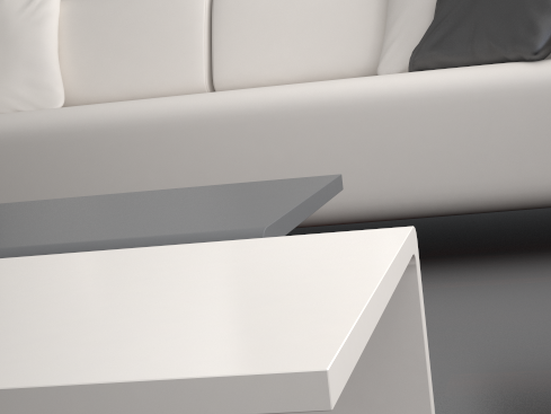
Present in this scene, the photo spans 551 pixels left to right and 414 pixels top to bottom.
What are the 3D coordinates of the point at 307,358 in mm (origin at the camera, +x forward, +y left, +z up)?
(385, -12, -57)

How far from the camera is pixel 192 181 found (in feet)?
7.59

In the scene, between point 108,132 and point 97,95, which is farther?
point 97,95

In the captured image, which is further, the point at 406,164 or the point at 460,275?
the point at 406,164

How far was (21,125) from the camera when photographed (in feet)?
7.87

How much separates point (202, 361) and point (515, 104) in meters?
1.82

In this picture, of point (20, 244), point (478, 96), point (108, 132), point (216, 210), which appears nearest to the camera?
point (20, 244)

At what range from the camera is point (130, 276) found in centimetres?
59

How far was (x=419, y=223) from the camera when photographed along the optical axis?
8.14ft

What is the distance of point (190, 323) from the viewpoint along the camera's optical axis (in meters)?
0.46

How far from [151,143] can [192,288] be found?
1.81 metres

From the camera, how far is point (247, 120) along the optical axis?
2259 millimetres

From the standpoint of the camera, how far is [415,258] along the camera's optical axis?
0.64m

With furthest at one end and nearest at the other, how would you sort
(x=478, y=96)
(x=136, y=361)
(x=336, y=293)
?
(x=478, y=96) > (x=336, y=293) > (x=136, y=361)

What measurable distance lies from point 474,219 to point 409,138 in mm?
385

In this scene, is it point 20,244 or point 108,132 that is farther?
point 108,132

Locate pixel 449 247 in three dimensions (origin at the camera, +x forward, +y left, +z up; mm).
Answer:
(2143, -377, -88)

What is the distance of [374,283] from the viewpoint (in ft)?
1.62

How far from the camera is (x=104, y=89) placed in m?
2.93

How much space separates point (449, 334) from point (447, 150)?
739 mm

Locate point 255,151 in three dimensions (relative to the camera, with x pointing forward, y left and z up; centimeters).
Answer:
(227, 4, 13)

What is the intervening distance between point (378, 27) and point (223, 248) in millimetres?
2177

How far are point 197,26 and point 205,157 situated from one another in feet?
2.37
